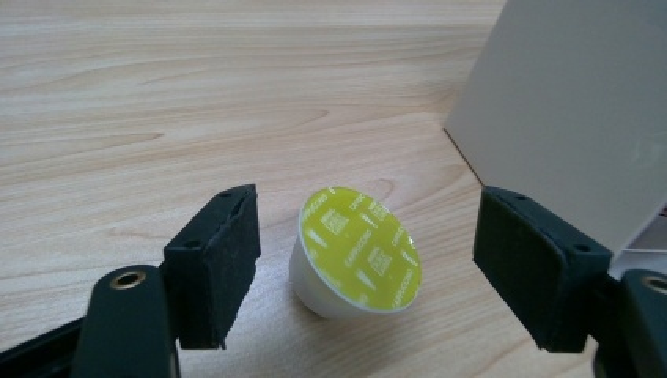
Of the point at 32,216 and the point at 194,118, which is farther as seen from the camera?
the point at 194,118

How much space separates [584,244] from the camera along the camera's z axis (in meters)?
0.069

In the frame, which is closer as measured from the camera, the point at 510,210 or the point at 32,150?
the point at 510,210

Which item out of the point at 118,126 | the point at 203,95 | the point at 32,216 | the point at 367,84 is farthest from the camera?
the point at 367,84

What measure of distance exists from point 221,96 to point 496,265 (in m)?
0.185

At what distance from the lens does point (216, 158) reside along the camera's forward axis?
18.4 cm

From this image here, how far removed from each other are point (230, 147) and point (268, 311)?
94 millimetres

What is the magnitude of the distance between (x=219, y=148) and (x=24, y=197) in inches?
3.50

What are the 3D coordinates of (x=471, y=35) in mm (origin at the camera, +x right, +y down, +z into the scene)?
(126, -142, 313)

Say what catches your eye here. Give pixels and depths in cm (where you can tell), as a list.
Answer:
- small white cup (354, 252)
- wooden table (195, 101): 20.8 cm

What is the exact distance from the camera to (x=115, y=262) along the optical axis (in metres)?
0.143

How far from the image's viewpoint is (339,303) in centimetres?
11.5

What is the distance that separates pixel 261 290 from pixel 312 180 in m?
0.065

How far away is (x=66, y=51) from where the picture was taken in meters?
0.218

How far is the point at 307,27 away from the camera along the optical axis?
277 millimetres

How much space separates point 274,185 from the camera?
0.179 m

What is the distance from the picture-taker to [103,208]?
0.157 m

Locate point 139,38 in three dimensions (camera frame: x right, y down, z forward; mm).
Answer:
(-136, -105, 236)
